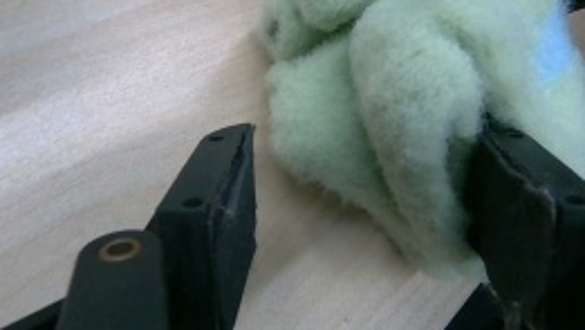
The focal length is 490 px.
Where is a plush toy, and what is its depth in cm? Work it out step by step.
Pixel: (413, 30)
Endpoints: (271, 136), (576, 52)
Span in pixels = √((576 - 271)² + (136 - 52)²) = 316 px
Actual span ≈ 6.7 cm
Distance from the camera = focal length × actual span / span in pixels = 490 × 6.7 / 316 = 10.4 cm
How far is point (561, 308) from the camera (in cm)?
7.0
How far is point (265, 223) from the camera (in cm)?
11.5
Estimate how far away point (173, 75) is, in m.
0.116
